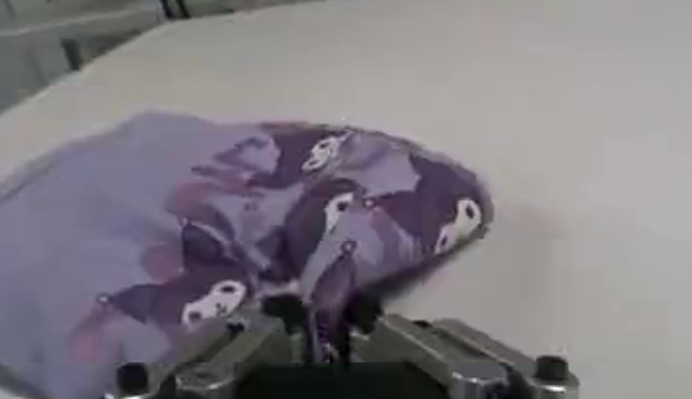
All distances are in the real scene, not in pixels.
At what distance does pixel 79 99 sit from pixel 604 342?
1.541 feet

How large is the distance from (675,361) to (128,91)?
1.451ft

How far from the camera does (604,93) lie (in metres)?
0.30

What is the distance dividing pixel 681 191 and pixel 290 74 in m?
0.27

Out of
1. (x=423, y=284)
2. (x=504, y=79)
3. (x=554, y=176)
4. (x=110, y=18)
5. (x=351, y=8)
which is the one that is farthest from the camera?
(x=110, y=18)

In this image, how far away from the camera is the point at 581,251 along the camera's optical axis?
0.707ft

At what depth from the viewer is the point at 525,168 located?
265 mm

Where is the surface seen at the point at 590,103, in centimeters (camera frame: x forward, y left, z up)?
(29.6, -11.1, 4.4)

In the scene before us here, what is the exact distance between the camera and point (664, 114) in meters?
0.27

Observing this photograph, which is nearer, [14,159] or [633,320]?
[633,320]

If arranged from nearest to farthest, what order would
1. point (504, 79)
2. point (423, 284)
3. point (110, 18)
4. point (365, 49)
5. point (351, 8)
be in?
point (423, 284)
point (504, 79)
point (365, 49)
point (351, 8)
point (110, 18)

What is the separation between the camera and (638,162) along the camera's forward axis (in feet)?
0.81

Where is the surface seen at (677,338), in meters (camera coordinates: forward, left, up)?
(0.178, -0.089, -0.037)

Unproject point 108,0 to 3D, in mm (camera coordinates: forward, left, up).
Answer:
(1445, 558, 465)

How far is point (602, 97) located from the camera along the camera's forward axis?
29.9cm

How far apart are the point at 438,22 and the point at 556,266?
276 mm

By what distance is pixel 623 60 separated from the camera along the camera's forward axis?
12.77 inches

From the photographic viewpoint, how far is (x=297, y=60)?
1.500 feet

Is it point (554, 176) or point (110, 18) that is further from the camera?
point (110, 18)

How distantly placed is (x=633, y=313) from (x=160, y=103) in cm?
36.2

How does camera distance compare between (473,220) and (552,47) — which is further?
(552,47)

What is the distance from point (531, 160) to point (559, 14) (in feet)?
0.57

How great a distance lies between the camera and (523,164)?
0.881 feet
